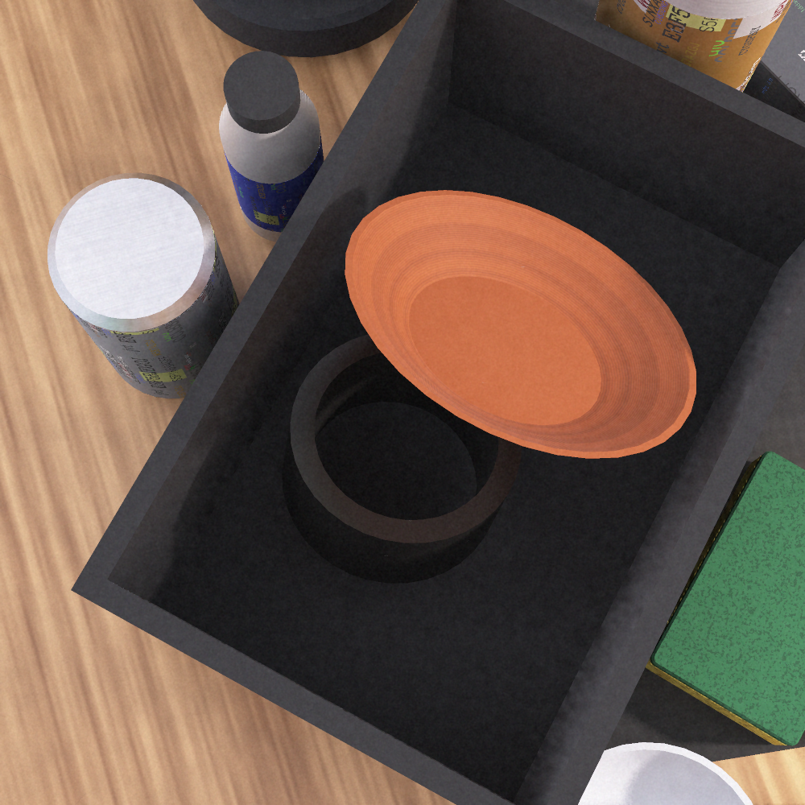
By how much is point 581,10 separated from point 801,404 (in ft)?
0.74

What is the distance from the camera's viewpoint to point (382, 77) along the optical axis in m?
0.57

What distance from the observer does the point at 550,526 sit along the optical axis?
646mm

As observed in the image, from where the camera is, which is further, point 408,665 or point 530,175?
point 530,175

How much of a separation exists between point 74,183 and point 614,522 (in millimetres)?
306

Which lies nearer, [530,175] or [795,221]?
[795,221]

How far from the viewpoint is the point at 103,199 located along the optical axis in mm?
555

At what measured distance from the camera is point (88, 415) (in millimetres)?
660

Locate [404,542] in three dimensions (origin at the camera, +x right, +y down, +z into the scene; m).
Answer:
(0.001, 0.055, 0.552)

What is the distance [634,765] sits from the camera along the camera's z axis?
1.999 feet

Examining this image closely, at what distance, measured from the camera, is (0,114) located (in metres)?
0.69

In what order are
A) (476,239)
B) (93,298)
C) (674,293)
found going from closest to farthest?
(93,298), (476,239), (674,293)

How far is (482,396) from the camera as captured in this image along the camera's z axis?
525 mm

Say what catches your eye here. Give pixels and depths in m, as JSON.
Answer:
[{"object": "bottle", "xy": [269, 139], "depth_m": 0.577}]

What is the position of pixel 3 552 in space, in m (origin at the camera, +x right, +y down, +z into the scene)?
(-0.183, 0.069, 0.645)

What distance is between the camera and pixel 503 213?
58.7cm

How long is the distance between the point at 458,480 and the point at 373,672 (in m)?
0.10

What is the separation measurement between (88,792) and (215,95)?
0.34 m
